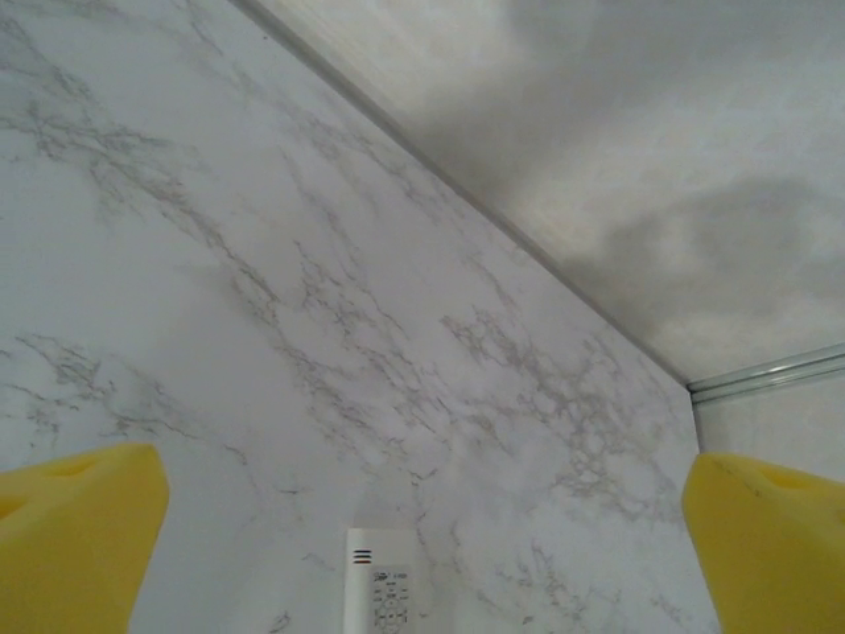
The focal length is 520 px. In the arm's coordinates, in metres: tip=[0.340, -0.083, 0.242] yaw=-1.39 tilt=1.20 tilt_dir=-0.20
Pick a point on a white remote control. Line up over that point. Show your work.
White remote control: pixel (379, 555)
Going straight down, the gripper lands at: (88, 555)
Offset right in the image ≈ 0.174 m
Offset up in the image ≈ 0.014 m
Image right, in the arm's axes = (cos(yaw), sin(yaw)) = (cos(-1.39), sin(-1.39)) = (0.180, -0.984)
Image up, in the arm's axes = (-sin(yaw), cos(yaw)) = (0.984, 0.180)
Move = offset right × image right + offset up × image up = 0.174 × (0.180, -0.984) + 0.014 × (0.984, 0.180) = (0.045, -0.169) m
Goal = tip + move = (0.340, -0.083) + (0.045, -0.169) = (0.385, -0.252) m
Distance to move = √(0.045² + (-0.169)²) = 0.175 m
Lined up before moving (within 0.02 m)? 0.175 ≥ 0.02, so no
